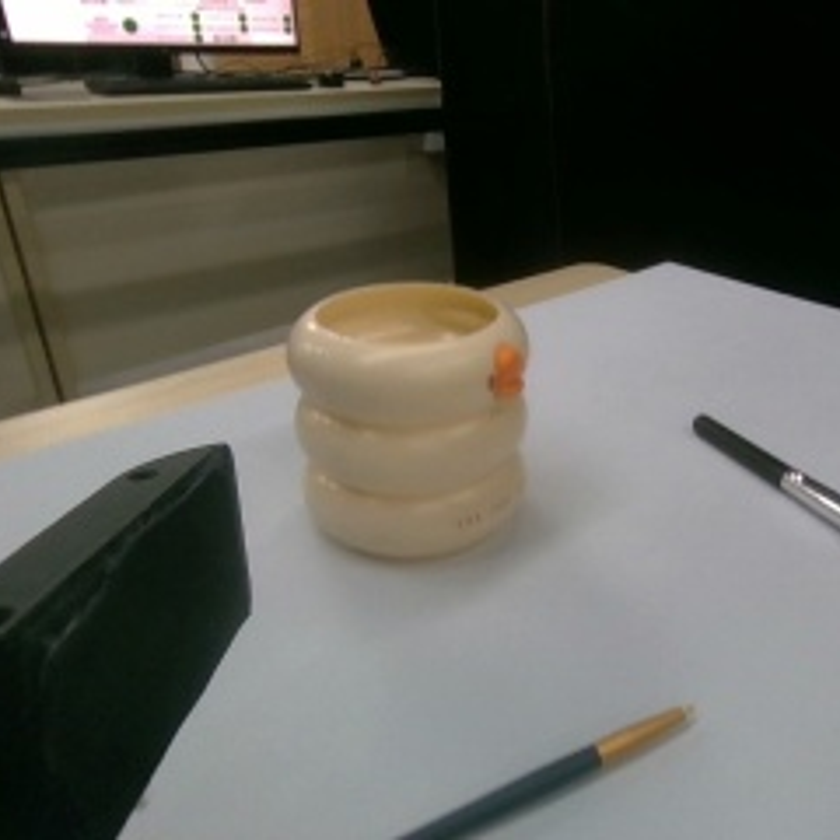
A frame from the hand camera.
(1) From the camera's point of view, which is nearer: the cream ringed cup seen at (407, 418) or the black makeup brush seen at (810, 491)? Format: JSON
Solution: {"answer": "cream ringed cup"}
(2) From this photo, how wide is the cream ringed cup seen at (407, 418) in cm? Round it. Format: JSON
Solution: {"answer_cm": 10}
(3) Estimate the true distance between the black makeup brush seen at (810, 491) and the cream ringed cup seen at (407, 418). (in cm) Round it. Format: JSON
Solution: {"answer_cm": 20}
